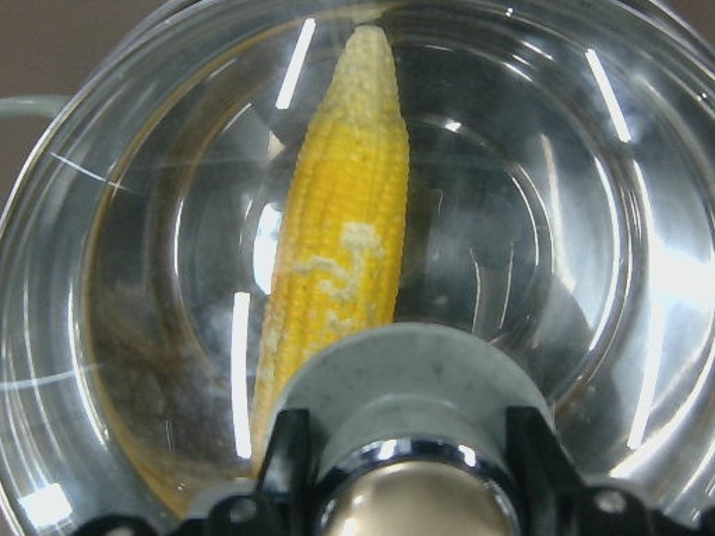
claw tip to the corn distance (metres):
0.079
